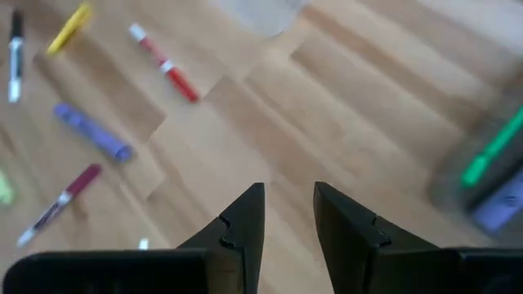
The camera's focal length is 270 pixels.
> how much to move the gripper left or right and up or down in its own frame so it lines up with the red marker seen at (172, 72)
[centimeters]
11.8 cm left; 3.1 cm up
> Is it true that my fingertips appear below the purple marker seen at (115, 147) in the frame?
yes
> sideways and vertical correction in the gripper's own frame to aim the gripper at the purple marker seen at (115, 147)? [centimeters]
17.8 cm left; 4.7 cm down
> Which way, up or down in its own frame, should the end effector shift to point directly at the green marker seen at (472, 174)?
down
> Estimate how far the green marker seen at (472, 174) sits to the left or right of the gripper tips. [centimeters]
14.3 cm right
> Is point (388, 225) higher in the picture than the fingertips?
no
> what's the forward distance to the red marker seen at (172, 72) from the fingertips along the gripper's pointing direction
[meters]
0.213 m
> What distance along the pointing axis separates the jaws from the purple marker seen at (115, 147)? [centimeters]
17.6 cm
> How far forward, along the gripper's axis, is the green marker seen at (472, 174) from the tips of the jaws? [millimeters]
80 mm
